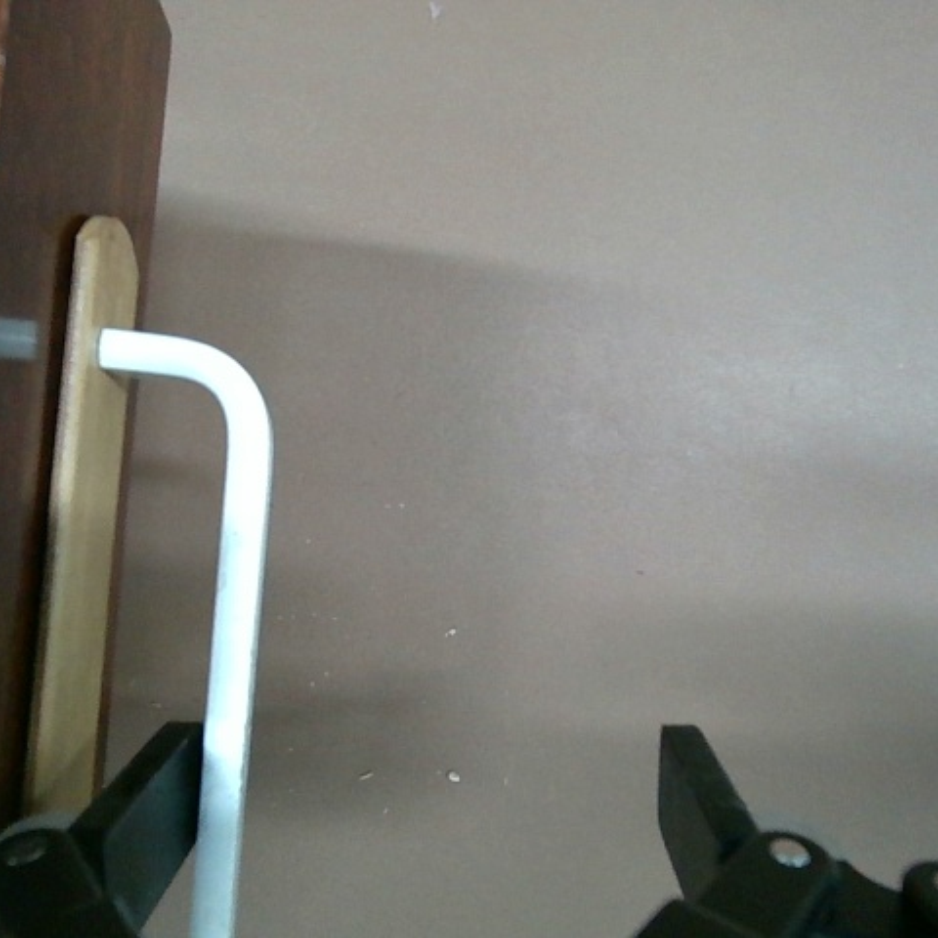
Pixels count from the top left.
The separation between the fingertips and the handle bar located at column 235, row 626 measures 6 cm.
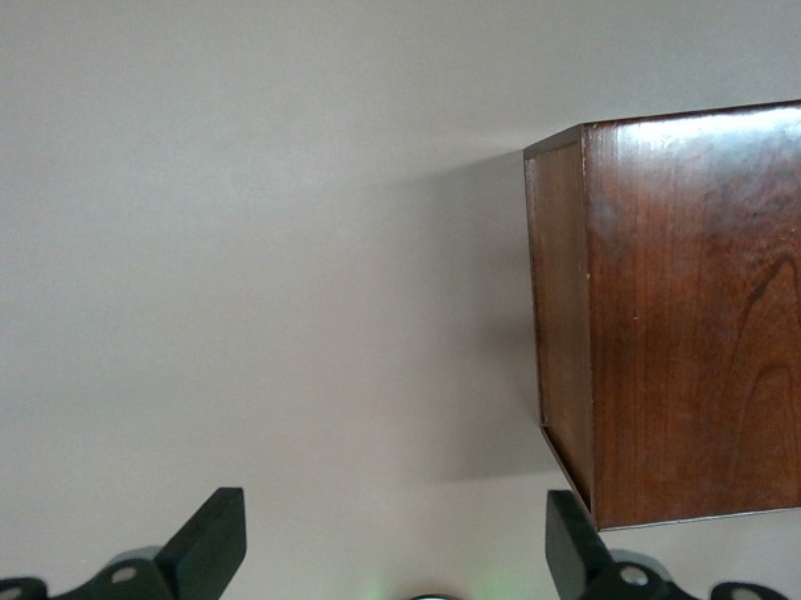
The separation between the fingertips and the box located at column 699, row 309 measures 34 cm.
